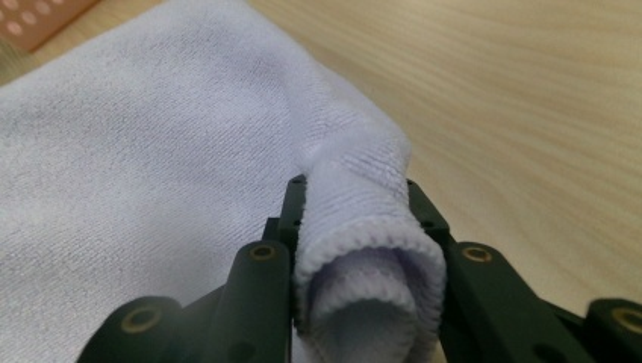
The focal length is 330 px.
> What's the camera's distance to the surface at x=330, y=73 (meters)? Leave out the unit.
0.160
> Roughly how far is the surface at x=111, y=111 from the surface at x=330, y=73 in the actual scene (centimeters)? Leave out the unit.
10.7
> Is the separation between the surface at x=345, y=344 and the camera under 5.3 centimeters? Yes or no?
No.
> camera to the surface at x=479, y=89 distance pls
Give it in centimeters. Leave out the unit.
16.5
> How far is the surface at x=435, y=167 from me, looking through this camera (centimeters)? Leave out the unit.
15.4
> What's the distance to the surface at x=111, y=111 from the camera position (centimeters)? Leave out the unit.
15.7
